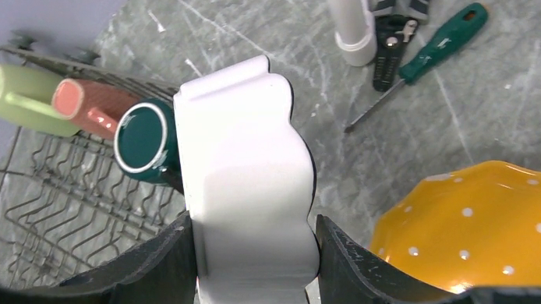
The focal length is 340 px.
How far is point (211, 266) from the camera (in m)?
0.130
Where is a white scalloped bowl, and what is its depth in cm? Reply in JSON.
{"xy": [246, 179], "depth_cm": 12.4}
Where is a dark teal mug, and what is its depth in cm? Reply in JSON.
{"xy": [141, 143], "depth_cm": 32.0}
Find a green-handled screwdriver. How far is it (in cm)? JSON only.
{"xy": [445, 40], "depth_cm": 30.0}
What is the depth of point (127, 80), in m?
0.396
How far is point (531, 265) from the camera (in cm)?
25.4
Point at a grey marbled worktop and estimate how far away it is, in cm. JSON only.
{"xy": [507, 101], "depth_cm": 29.6}
